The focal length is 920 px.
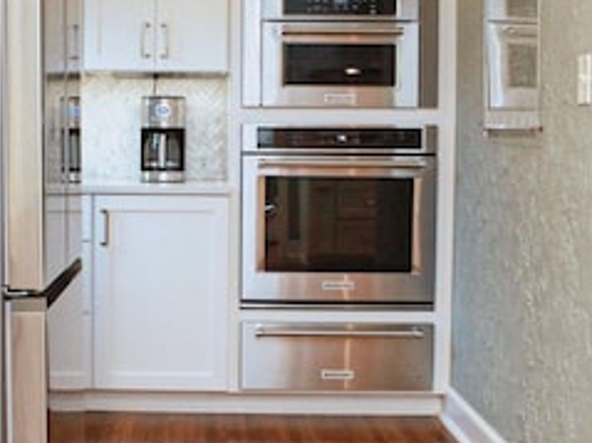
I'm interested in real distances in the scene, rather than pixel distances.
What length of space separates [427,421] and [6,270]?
216 cm

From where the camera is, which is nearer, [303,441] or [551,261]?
[551,261]

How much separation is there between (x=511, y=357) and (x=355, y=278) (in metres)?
0.77

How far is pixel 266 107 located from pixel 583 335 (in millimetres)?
1507

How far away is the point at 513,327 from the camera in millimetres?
2970

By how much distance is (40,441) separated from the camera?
1.98 metres

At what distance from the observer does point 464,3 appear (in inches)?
136

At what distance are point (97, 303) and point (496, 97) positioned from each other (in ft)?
5.29

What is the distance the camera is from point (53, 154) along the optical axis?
2029 millimetres

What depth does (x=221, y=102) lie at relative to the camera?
155 inches

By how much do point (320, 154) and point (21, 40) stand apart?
180cm

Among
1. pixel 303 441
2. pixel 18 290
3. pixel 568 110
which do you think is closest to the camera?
pixel 18 290

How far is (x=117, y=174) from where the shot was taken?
386 cm

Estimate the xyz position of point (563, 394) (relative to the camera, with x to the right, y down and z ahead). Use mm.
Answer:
(678, 442, 2584)

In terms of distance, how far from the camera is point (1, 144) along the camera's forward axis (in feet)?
6.15

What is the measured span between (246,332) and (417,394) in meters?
0.69

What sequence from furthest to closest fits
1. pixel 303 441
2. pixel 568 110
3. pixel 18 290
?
pixel 303 441 → pixel 568 110 → pixel 18 290

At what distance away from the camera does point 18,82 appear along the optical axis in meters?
1.87

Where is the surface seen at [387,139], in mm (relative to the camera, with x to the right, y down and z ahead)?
(335, -315, 3558)

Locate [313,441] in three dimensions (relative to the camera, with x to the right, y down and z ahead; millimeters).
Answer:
(46, 768, 3358)

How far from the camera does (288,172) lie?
11.5 feet

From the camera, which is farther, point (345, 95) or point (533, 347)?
point (345, 95)
